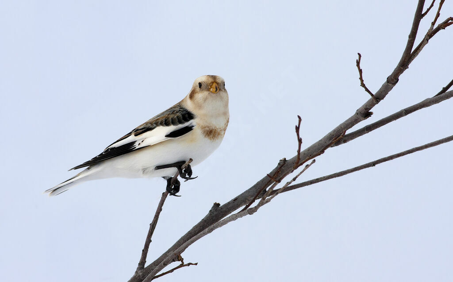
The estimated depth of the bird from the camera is 0.482 m.
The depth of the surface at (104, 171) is 0.506 m.
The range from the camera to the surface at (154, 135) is 0.490 m.
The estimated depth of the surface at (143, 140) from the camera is 0.493 m.
